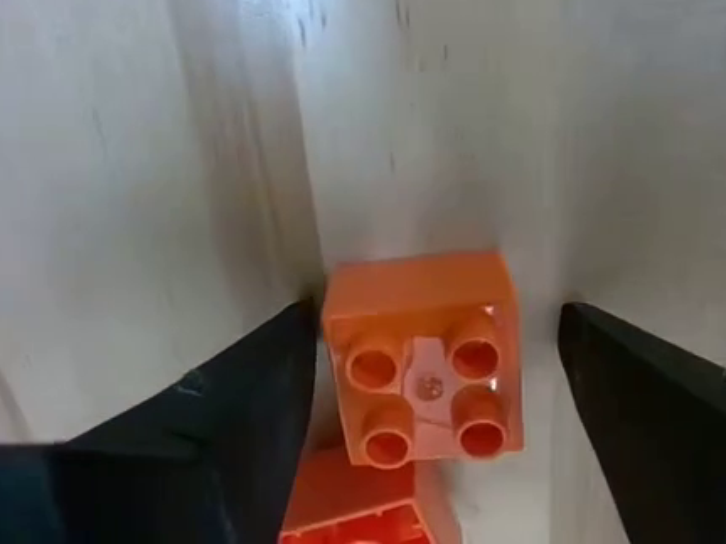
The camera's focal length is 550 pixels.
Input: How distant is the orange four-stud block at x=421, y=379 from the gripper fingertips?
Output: The straight-line distance between the gripper tips and the orange four-stud block at x=421, y=379 is 1.9 cm.
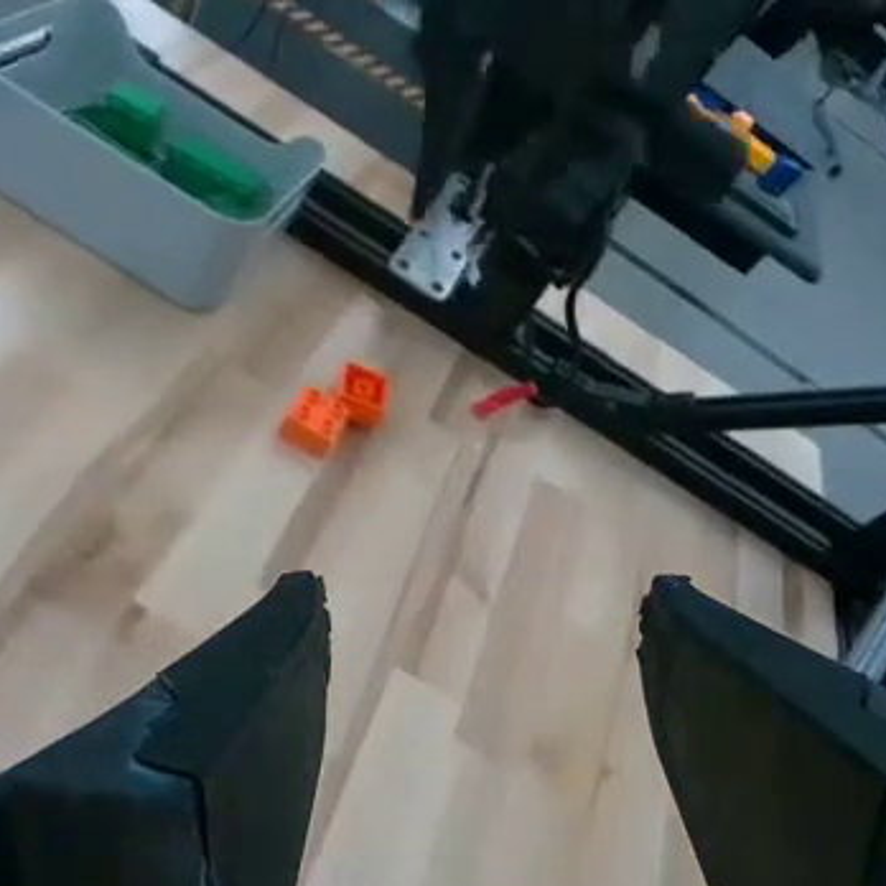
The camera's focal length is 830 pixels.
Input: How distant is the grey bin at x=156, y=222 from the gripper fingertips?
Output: The straight-line distance between the gripper tips and the grey bin at x=156, y=222 is 43.5 cm.
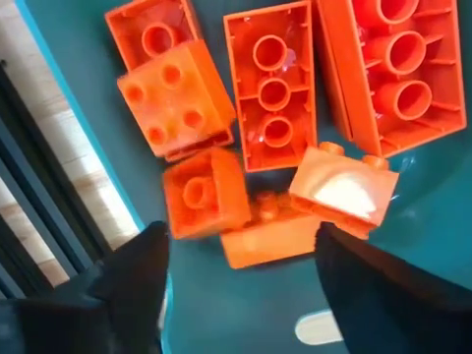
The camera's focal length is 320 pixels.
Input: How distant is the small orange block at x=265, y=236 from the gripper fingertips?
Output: The straight-line distance between the gripper tips and the small orange block at x=265, y=236 is 3.5 cm.
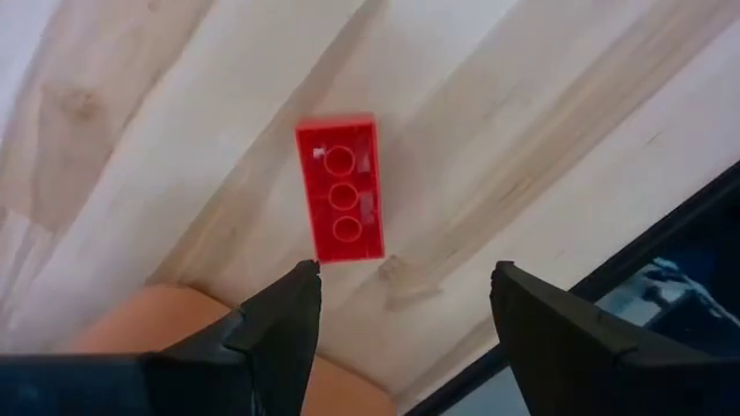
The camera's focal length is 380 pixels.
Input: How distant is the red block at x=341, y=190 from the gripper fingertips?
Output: The straight-line distance between the gripper tips and the red block at x=341, y=190 is 6.1 cm.
